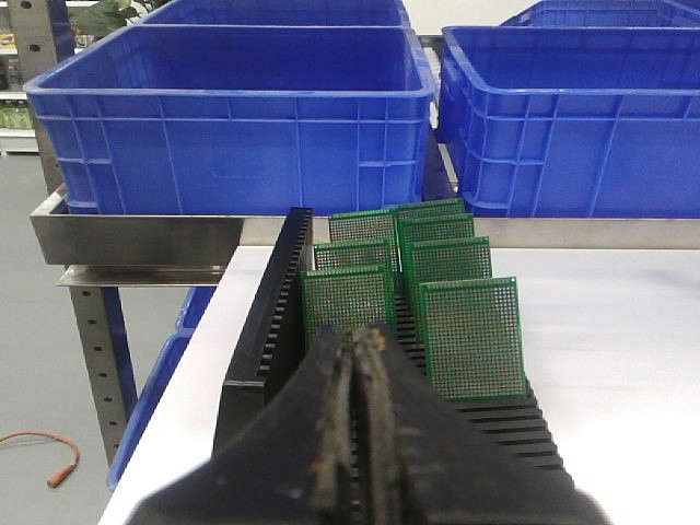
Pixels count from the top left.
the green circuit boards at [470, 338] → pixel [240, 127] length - 13.5 inches
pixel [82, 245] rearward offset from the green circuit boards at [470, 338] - 11.5 inches
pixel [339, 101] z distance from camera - 21.3 inches
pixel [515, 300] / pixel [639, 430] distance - 5.0 inches
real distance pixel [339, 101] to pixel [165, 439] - 13.6 inches
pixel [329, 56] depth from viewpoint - 32.0 inches
